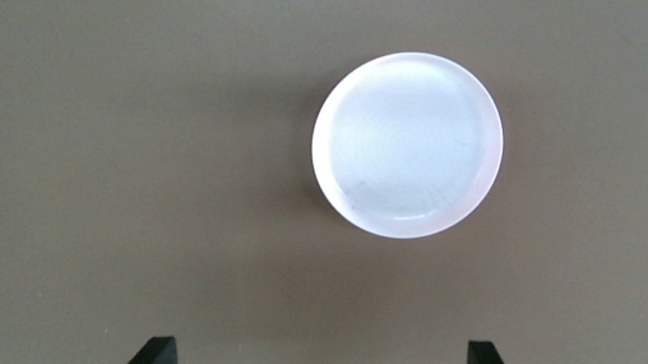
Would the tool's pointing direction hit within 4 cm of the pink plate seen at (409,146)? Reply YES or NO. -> NO
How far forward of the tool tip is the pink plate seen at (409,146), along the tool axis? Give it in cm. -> 33.7
